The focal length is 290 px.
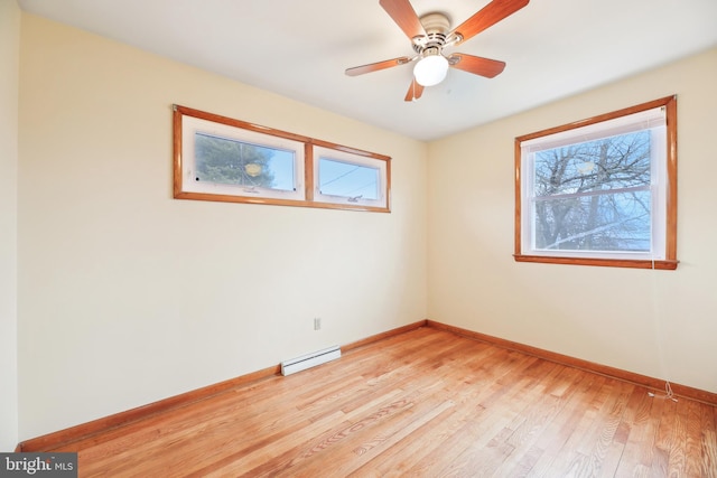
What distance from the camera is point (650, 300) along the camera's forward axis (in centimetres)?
226

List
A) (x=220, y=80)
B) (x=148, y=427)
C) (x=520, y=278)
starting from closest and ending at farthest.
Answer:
(x=148, y=427)
(x=220, y=80)
(x=520, y=278)

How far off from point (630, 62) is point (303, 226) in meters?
2.85

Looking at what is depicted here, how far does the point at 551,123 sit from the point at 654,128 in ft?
2.41

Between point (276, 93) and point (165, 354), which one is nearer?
point (165, 354)

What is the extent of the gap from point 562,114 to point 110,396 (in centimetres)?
424

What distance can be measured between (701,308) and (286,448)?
9.89ft

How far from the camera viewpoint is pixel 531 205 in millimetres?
2971

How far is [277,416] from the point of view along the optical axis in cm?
194

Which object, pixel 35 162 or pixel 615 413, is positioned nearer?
pixel 35 162

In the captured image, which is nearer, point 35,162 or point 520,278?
point 35,162

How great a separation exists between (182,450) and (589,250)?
3457 millimetres

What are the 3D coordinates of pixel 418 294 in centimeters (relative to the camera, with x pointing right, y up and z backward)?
(80, -75, -382)

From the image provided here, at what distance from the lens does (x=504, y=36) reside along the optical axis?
5.95ft

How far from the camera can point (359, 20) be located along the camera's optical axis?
169 cm

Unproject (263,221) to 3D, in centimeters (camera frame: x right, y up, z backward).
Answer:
(-82, 16, -248)

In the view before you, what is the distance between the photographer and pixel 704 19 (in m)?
1.69

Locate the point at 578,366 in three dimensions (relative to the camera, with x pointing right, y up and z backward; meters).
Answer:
(2.02, -1.17, -2.62)

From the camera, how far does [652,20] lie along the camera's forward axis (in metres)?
1.68

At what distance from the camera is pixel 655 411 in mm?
1963

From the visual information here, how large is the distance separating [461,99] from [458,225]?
1.48 metres

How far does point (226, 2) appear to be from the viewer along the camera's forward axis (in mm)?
1562

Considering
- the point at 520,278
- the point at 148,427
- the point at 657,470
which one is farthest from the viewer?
the point at 520,278
